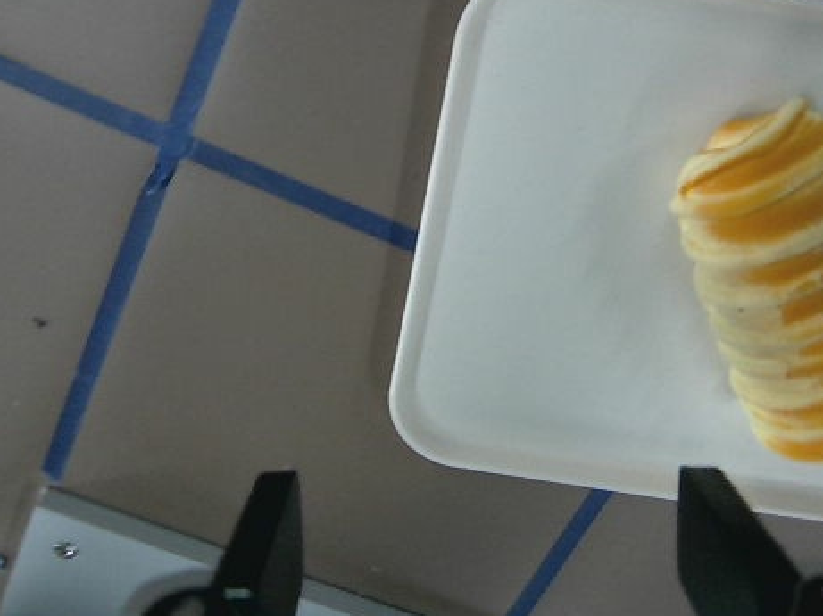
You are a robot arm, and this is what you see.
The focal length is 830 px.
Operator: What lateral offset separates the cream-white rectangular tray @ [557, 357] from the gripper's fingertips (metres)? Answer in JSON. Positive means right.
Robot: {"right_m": 0.044}
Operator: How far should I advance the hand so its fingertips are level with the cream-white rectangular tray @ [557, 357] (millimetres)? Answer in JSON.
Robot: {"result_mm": 192}
